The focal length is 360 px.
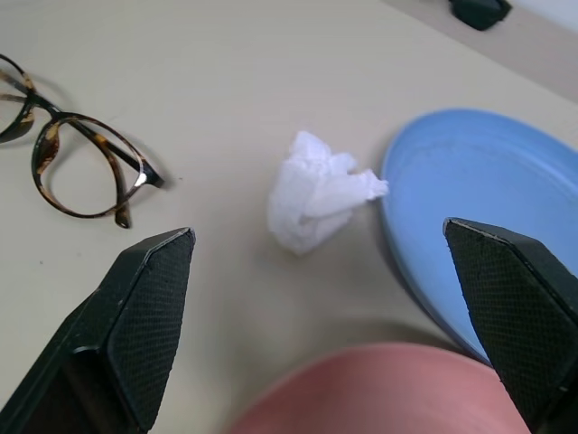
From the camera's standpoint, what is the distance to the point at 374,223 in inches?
8.05

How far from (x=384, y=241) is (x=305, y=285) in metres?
0.055

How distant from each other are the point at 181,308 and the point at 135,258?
1.00 inches

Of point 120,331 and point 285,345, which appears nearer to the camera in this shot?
point 120,331

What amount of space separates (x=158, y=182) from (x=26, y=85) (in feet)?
0.338

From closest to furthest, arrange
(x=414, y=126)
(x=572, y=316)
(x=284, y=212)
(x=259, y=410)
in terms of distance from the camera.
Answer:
1. (x=572, y=316)
2. (x=259, y=410)
3. (x=284, y=212)
4. (x=414, y=126)

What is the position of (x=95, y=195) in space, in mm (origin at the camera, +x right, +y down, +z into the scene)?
(-98, -11, 184)

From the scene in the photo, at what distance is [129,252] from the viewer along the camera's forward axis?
7.6 centimetres

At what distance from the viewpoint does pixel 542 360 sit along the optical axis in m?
0.064

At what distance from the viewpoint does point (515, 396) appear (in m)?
0.071

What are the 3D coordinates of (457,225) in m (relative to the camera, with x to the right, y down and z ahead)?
(0.047, 0.002, 0.095)

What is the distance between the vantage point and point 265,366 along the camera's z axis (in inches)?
5.92

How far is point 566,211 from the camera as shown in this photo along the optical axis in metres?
0.255

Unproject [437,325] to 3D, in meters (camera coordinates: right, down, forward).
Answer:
(0.078, 0.055, 0.179)

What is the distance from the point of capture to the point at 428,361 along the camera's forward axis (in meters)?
0.153

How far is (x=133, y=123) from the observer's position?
0.209 m

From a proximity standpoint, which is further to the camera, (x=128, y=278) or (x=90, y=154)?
(x=90, y=154)

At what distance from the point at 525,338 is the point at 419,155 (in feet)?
0.626

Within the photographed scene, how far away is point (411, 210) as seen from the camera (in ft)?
0.685

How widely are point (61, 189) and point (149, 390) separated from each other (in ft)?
0.491

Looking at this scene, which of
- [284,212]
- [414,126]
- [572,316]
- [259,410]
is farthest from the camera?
[414,126]

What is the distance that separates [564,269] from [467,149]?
0.722ft

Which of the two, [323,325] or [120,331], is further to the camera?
[323,325]
